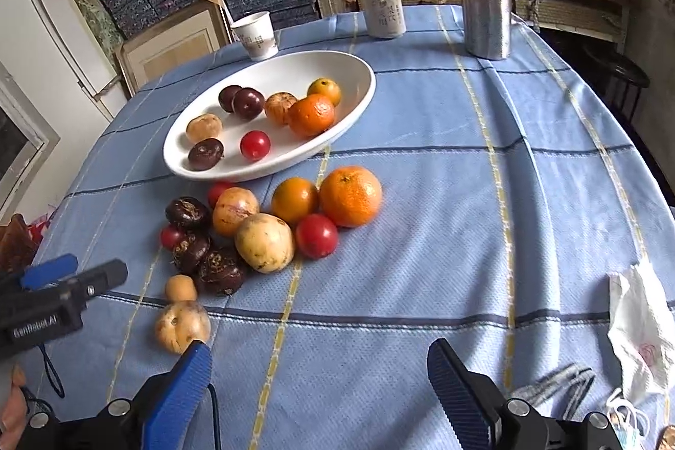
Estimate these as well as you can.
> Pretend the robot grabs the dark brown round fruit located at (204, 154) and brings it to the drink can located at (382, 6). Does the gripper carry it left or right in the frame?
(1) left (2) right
2
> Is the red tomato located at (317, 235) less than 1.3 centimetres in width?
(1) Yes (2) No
2
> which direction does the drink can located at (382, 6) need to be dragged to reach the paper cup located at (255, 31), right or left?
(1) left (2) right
1
